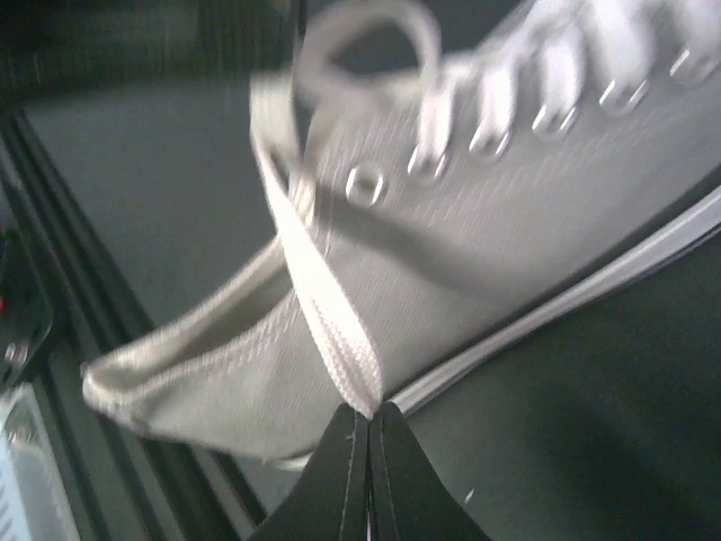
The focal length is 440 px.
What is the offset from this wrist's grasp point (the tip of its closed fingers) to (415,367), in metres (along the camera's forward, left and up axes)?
(0.031, -0.014, 0.006)

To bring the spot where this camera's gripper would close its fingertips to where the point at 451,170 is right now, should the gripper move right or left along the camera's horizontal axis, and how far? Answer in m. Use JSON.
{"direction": "right", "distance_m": 0.021}

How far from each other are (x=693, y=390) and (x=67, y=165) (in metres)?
0.407

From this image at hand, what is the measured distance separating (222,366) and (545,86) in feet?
0.357

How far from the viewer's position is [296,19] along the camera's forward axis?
75 millimetres

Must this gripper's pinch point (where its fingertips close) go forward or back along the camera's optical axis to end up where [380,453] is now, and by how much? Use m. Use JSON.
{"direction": "back", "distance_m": 0.025}

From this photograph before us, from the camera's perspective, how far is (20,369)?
27.3 cm

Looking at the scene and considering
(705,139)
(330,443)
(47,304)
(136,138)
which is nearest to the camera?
(330,443)

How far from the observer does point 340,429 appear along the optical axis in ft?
0.259

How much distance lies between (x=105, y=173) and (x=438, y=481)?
0.328m

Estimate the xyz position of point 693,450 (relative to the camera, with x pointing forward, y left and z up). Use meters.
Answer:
(0.117, -0.091, -0.048)

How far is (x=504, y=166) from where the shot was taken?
0.109 m

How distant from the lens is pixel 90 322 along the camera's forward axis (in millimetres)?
267

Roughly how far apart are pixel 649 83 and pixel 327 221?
0.083 m

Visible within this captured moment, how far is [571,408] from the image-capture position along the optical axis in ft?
0.438

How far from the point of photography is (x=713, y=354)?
0.395 feet

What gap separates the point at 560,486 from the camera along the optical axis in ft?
0.426

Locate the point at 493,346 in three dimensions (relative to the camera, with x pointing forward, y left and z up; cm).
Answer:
(13.3, -4.2, -2.3)

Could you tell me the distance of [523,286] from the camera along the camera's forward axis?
0.385 ft

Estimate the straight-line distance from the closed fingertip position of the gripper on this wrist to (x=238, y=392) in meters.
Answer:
0.045

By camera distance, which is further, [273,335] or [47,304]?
[47,304]

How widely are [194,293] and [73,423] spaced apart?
108 mm

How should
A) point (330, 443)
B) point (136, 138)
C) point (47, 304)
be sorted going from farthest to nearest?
point (136, 138) > point (47, 304) > point (330, 443)

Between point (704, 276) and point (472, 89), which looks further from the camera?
point (704, 276)

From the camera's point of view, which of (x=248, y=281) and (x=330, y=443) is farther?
(x=248, y=281)

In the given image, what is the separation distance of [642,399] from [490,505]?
5.6 centimetres

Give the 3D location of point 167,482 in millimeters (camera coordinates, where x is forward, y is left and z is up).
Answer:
(203, 88, -98)
